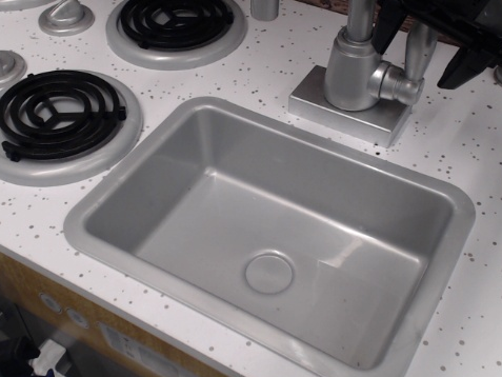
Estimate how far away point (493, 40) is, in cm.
40.5
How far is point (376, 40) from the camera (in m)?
0.442
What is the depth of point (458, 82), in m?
0.437
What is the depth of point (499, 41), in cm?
40.5
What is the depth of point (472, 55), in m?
0.411
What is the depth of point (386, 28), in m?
0.428
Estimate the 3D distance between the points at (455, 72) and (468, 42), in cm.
2.2
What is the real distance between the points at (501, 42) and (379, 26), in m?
0.078
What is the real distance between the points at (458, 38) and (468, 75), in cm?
2.6
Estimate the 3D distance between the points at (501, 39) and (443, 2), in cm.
4.7
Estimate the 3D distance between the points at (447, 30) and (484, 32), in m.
0.024
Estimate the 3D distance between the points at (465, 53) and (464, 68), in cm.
1.6
